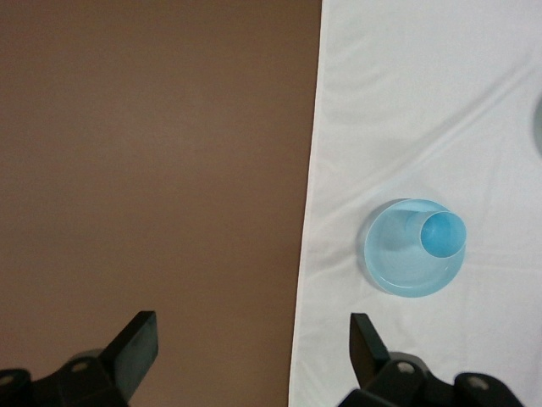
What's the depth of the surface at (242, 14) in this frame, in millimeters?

roughly 565 mm

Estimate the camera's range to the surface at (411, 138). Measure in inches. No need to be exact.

roughly 23 in

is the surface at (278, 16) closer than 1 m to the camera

yes

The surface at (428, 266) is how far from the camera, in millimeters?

roughly 608 mm

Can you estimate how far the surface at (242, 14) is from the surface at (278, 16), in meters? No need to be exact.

roughly 0.06 m

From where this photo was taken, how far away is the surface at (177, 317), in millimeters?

roughly 631 mm

